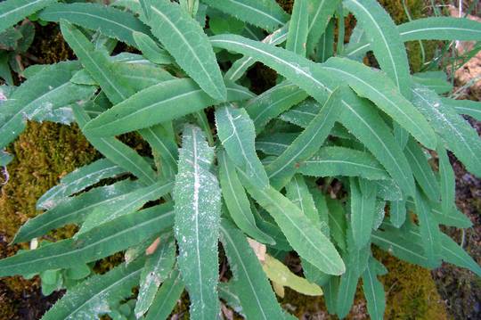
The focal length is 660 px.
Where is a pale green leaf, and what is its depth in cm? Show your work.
Pixel: (317, 90)
Edge pixels: (223, 35), (413, 181)
Size in pixels = sqrt((413 - 223)^2 + (181 - 35)^2) = 240 px
True size ≈ 15.0 cm
Distance from the camera = focal length * true size / size in pixels = 660 * 15.0 / 240 = 41.2 cm
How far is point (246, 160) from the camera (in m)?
0.384
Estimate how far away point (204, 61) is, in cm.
39.2
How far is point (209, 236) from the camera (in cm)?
38.6
